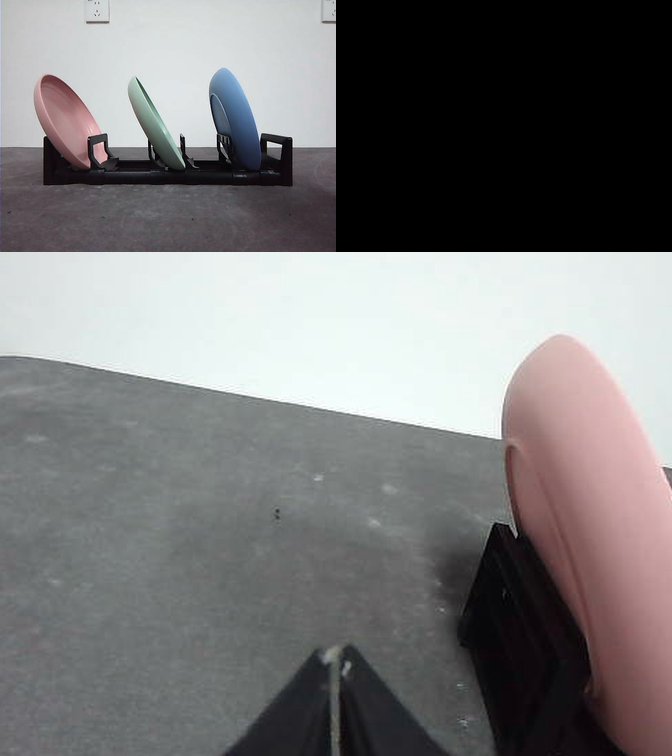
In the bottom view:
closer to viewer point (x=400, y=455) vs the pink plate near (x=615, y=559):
The pink plate near (x=615, y=559).
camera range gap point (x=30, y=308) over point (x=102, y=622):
0.349 m.
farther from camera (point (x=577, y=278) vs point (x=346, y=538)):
Point (x=577, y=278).
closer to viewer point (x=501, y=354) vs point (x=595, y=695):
Point (x=595, y=695).
